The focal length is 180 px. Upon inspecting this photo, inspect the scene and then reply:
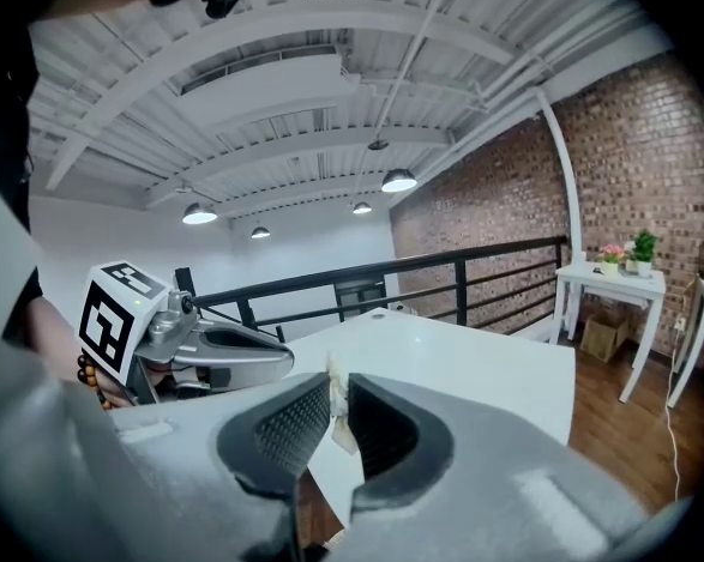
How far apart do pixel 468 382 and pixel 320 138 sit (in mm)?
3109

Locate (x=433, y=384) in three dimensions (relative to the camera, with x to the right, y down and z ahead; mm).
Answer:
(189, 236, 366)

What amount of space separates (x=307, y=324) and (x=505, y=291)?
4.884 meters

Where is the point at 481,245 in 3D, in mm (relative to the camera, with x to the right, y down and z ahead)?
(2149, -595, 2644)

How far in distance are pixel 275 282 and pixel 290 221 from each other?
17.137 ft

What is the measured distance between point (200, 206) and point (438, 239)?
4.441 m

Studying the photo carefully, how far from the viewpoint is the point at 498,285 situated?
242.4cm

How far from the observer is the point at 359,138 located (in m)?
2.326

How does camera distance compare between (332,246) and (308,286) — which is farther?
(332,246)

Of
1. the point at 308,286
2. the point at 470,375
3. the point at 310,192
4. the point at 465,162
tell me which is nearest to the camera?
the point at 470,375

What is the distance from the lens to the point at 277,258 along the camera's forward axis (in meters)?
5.637

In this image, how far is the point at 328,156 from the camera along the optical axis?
3130 millimetres

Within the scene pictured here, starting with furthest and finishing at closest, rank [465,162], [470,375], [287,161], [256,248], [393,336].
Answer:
[256,248] → [287,161] → [465,162] → [393,336] → [470,375]

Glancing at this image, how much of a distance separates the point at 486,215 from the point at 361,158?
2673 millimetres

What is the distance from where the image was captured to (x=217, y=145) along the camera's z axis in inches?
73.75

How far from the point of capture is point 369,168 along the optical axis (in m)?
3.961

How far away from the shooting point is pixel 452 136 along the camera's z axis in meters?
2.483

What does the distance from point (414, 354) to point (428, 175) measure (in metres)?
4.239

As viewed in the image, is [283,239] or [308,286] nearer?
[308,286]

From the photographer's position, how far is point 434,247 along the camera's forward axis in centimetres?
406.2

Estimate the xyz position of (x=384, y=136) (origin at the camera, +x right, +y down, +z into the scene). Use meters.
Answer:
(0.527, -2.258, 2.373)

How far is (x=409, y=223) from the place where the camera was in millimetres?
5052

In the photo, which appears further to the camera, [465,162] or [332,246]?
[332,246]
